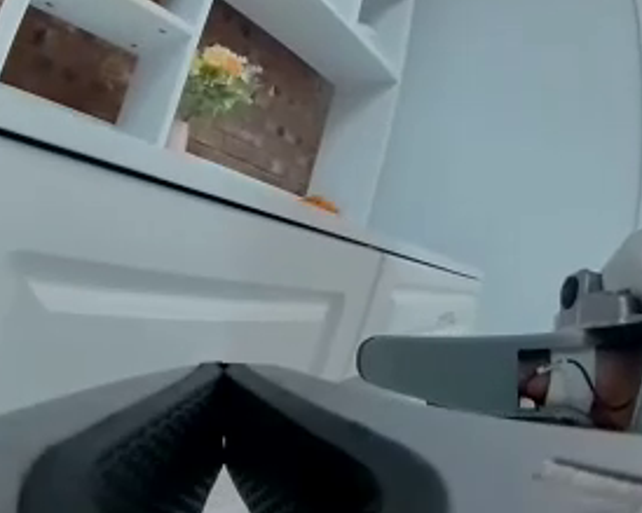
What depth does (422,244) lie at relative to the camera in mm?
1303

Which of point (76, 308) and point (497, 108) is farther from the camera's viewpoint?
point (497, 108)

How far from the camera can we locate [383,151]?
1.08 meters

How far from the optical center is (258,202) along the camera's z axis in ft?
0.73

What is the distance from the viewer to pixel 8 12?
0.26m

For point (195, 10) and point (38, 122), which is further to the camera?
point (195, 10)

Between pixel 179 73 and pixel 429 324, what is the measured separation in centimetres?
57.7

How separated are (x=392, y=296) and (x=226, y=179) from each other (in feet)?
0.97

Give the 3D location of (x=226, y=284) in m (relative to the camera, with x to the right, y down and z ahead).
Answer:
(-0.061, 0.019, 0.226)

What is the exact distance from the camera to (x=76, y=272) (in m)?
0.14

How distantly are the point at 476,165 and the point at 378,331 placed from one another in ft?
3.31

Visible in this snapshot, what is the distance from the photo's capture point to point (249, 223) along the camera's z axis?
0.23 metres

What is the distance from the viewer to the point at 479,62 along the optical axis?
1.24 meters

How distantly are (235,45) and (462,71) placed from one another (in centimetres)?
88.4

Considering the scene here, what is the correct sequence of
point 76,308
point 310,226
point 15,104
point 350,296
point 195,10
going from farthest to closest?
point 195,10 > point 350,296 > point 310,226 > point 76,308 > point 15,104

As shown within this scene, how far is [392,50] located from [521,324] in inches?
37.45

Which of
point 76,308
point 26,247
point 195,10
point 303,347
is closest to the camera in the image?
point 26,247

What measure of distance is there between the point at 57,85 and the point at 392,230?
118.0cm

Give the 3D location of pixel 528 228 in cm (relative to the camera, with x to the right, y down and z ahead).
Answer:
(67.1, -7.3, 113.0)

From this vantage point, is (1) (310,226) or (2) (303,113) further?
(2) (303,113)

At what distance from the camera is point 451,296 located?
0.66m

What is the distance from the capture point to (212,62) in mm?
571

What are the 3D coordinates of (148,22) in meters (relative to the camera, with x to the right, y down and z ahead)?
(-0.269, -0.387, 0.455)
